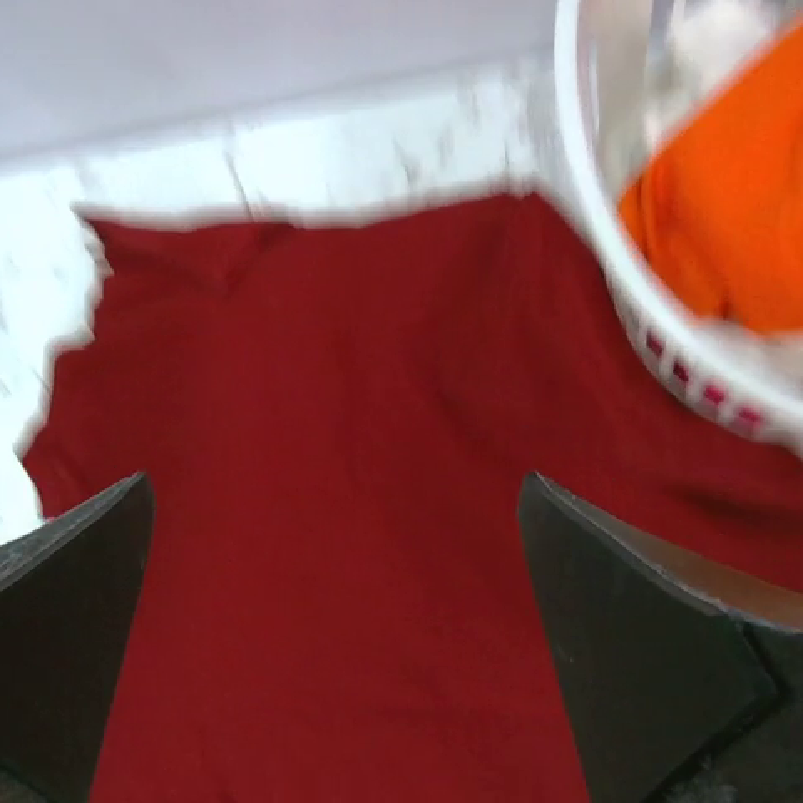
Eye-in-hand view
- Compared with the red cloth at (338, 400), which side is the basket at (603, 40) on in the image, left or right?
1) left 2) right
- 2)
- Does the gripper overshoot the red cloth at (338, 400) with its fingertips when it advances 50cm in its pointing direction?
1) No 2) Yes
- 2)
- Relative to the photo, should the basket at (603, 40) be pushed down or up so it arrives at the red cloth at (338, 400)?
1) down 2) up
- 1)
